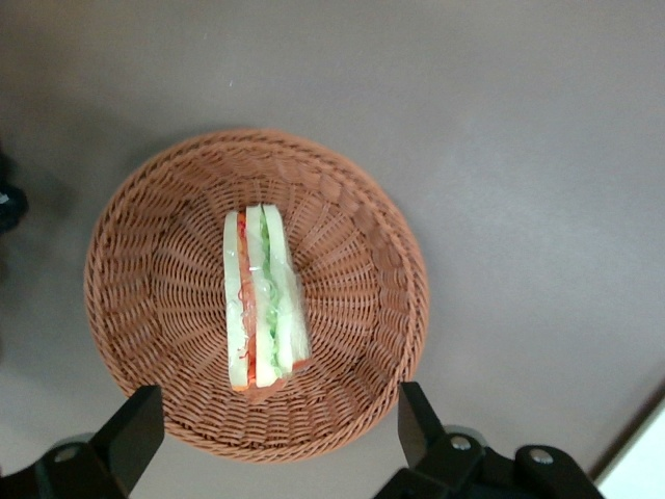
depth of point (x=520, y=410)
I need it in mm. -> It's about 401 mm away.
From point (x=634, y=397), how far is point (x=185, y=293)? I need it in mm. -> That's roughly 446 mm.
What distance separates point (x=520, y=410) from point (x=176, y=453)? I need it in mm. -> Around 365 mm.
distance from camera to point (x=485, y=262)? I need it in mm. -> Approximately 373 mm.
